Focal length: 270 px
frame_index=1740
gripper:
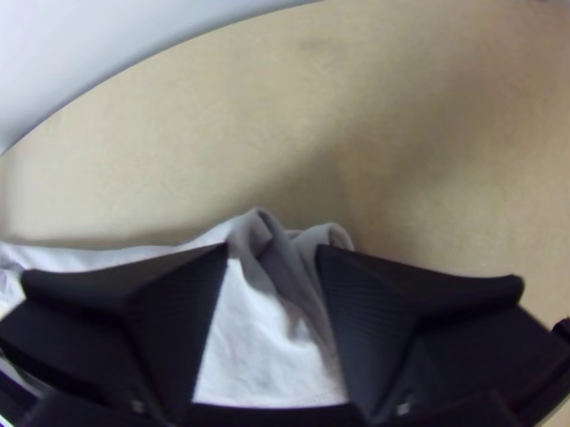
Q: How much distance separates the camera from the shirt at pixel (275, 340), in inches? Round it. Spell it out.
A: five inches
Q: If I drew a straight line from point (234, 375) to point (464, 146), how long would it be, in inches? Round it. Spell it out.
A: eight inches
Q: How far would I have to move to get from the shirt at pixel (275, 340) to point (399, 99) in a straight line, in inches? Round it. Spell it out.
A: six inches
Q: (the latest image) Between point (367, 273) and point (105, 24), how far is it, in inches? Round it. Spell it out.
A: eleven inches
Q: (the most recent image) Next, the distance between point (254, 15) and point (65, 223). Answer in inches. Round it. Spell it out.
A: eleven inches
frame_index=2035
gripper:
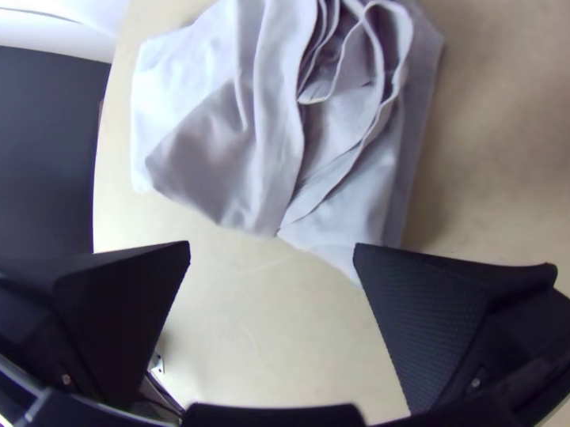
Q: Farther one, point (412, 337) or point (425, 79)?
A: point (425, 79)
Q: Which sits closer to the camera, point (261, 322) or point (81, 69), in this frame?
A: point (261, 322)
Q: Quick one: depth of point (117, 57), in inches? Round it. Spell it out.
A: fifteen inches
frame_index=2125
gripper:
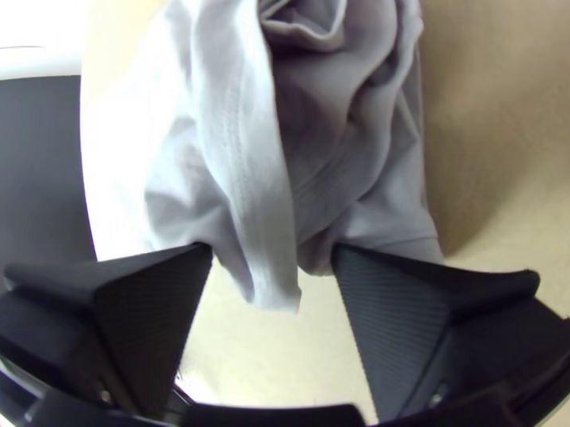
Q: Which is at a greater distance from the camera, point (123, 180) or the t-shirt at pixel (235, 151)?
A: point (123, 180)
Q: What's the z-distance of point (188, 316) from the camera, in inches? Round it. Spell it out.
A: four inches
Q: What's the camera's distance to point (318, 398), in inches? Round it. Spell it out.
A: eight inches
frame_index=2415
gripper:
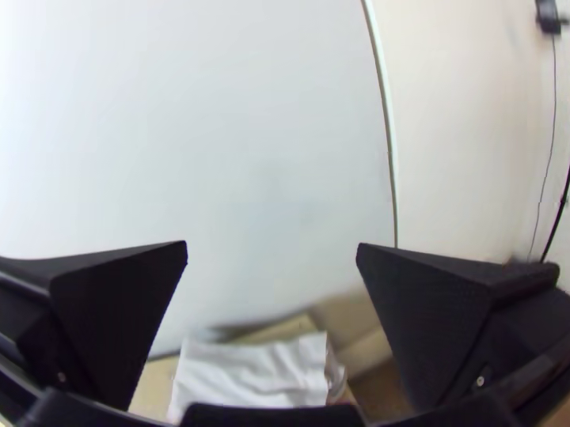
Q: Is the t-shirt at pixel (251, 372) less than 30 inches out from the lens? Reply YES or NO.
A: YES
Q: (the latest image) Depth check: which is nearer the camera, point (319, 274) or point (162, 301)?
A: point (162, 301)
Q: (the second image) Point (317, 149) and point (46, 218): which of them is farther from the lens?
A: point (46, 218)
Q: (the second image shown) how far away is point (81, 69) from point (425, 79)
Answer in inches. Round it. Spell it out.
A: sixty-one inches
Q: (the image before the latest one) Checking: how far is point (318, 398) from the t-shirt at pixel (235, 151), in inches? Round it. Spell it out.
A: nine inches
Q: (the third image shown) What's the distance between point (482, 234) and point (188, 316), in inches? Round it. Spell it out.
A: five inches
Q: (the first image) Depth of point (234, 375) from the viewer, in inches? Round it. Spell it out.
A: six inches
